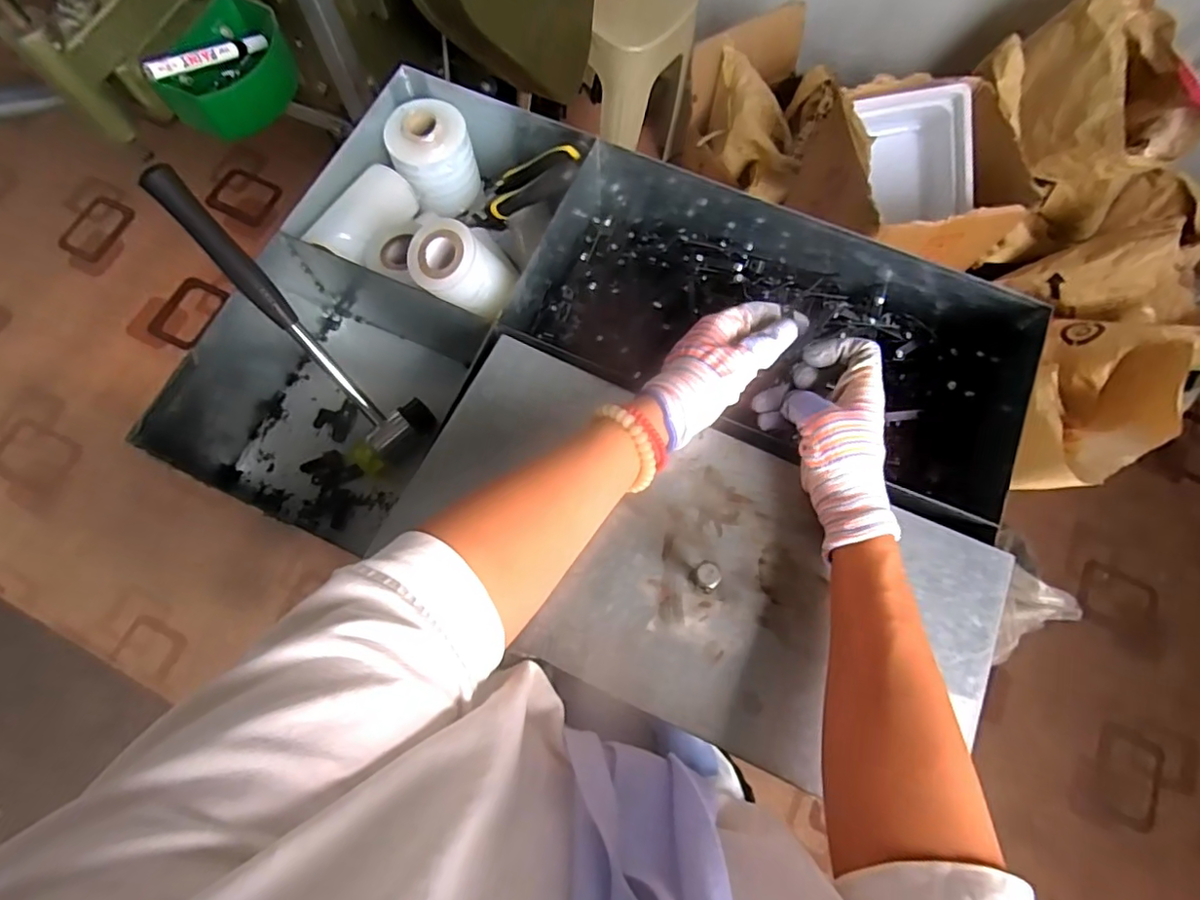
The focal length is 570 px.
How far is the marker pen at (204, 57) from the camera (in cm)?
60.8
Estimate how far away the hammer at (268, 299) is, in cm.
47.1
